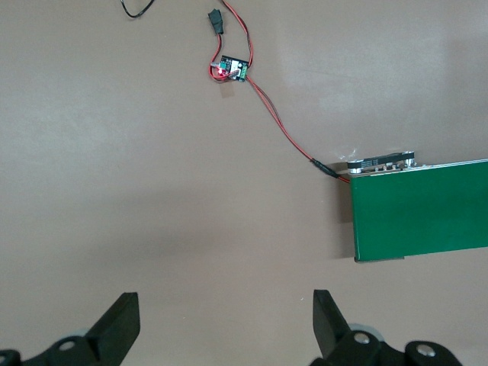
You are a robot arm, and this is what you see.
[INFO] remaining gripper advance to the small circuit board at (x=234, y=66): 37.5 cm
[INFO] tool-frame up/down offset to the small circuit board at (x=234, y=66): 24.0 cm up
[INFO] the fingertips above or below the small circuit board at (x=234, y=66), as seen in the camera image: below
